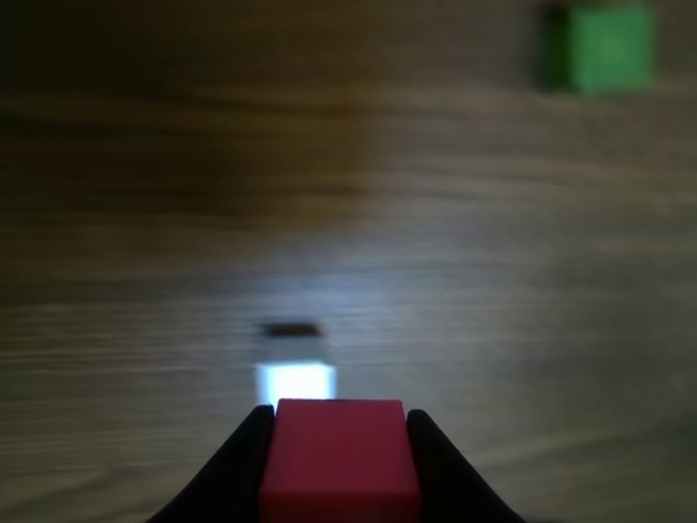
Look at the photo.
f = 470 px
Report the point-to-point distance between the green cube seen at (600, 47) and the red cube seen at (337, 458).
16.8 centimeters
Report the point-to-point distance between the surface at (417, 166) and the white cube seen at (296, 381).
9.9 centimeters
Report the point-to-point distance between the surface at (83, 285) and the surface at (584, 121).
21.8 centimeters
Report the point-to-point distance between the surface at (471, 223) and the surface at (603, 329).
8.6 centimeters
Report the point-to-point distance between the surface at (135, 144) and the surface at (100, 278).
5.6 centimeters
